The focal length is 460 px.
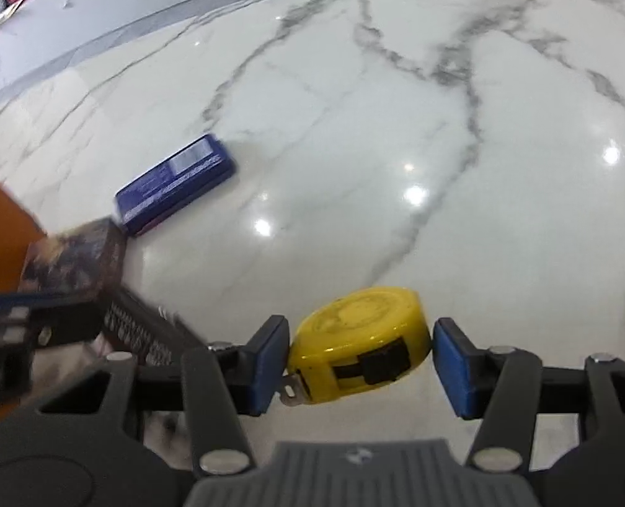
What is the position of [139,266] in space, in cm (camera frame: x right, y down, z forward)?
(-11.6, 1.0, 29.7)

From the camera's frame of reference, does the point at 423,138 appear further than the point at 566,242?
Yes

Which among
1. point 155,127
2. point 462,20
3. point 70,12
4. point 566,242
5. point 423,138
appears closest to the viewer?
point 566,242

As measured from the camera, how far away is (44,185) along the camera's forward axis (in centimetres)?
39.3

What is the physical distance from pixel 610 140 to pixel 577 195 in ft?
0.175

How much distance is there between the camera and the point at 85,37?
1.593 meters

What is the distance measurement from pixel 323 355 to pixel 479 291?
12.2cm

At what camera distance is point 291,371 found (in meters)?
0.131

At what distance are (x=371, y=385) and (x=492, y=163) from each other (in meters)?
0.183

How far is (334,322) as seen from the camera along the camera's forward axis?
0.139 metres

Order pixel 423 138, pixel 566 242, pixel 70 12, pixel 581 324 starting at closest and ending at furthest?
pixel 581 324 → pixel 566 242 → pixel 423 138 → pixel 70 12

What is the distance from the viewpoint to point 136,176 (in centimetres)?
34.9

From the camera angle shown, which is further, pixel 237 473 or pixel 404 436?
pixel 404 436

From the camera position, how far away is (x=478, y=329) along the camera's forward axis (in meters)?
0.211

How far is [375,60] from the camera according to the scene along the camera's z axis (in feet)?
1.129

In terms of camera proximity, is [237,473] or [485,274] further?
[485,274]

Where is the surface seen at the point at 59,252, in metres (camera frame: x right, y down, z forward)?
(-0.179, 0.003, 0.295)

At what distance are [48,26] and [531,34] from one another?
1.918 meters

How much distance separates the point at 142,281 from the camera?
28.9 centimetres

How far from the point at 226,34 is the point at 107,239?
0.875 ft

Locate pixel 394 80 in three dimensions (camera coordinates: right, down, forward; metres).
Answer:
(0.059, -0.127, 0.323)

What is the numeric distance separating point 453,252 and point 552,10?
0.265 m

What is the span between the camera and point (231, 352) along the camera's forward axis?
10.4 centimetres
